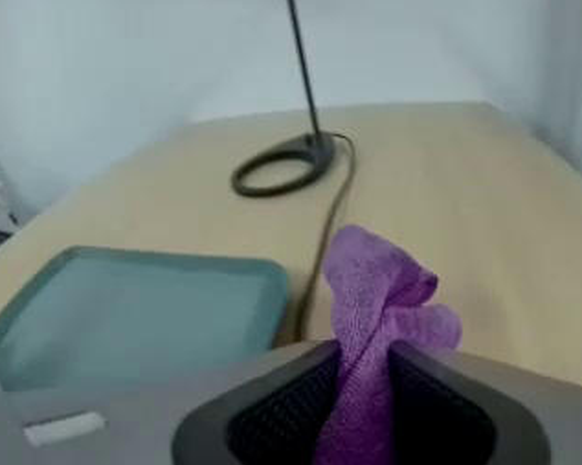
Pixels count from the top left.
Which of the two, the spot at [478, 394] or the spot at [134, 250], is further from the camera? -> the spot at [134, 250]
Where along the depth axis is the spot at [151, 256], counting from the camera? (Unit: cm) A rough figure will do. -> 30 centimeters
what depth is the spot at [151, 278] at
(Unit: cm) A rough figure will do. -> 28 centimeters
